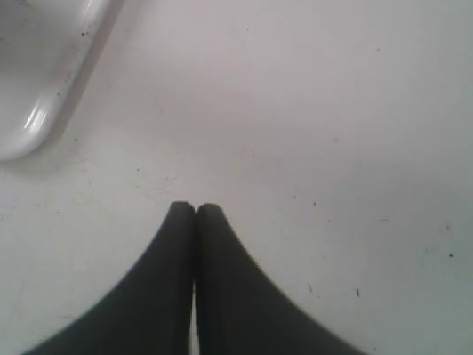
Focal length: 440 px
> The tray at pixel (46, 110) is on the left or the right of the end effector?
From the hand's current position, the tray at pixel (46, 110) is to the left.
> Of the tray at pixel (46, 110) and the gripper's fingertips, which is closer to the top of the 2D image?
The tray at pixel (46, 110) is nearer the top of the 2D image than the gripper's fingertips.
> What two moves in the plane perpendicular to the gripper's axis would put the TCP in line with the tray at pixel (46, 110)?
To line the gripper up with the tray at pixel (46, 110) in its own frame, it should move 9.6 cm to the left and 2.1 cm down.
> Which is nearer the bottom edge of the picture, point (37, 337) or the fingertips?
Point (37, 337) is closer to the bottom edge than the fingertips.
